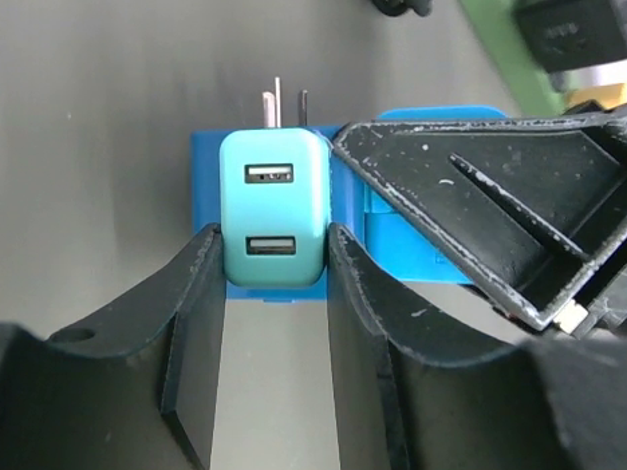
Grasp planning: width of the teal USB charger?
2.7 cm

